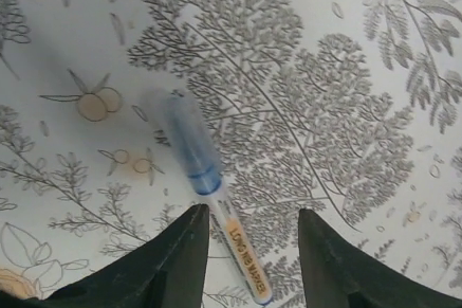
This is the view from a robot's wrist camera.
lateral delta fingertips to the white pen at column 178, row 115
Left by 2.6 cm.

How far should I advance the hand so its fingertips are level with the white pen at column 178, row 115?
2.6 cm.

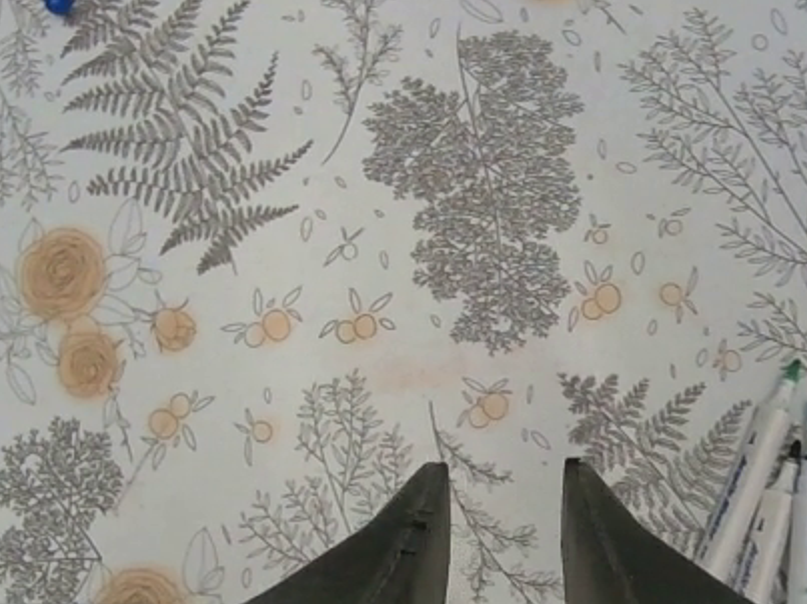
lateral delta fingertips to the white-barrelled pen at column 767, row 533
Right by 9.3 cm.

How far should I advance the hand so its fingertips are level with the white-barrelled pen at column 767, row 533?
6.0 cm.

